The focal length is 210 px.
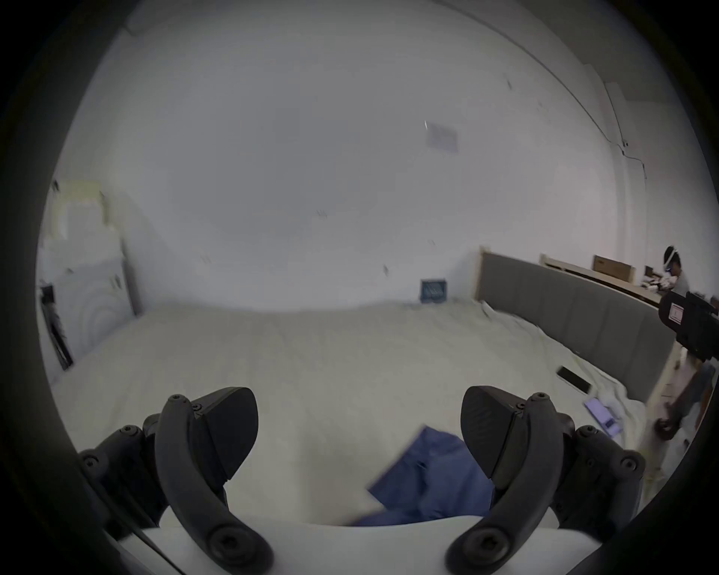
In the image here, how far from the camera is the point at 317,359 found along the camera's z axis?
62.9cm

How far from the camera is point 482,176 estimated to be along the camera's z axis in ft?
3.51

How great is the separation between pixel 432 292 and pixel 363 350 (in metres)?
0.71

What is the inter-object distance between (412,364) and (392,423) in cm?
23.5

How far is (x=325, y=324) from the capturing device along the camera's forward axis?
34.26 inches

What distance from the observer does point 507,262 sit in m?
0.92

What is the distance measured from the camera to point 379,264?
1.12 m

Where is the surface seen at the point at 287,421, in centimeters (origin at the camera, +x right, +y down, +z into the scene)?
(-15.9, 29.2, 38.8)

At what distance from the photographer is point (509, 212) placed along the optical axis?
117.3 cm

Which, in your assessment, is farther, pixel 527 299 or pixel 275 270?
pixel 275 270

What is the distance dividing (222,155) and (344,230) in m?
0.78

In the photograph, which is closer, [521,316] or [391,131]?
[521,316]

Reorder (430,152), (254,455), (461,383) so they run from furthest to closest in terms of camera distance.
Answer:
(430,152) > (461,383) > (254,455)

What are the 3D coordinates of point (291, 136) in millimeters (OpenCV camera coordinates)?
(-342, -753, 843)

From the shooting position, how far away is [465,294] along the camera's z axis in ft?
4.18

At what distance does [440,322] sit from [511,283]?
441 mm

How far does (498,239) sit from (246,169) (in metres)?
1.56

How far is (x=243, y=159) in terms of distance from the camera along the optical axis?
0.83 meters

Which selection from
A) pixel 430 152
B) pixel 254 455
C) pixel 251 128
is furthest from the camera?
pixel 430 152

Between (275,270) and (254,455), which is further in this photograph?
(275,270)

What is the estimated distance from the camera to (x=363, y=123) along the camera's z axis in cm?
88.4

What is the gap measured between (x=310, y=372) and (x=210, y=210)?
3.117 ft

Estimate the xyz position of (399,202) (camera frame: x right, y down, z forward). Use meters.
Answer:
(0.206, -0.448, 1.043)
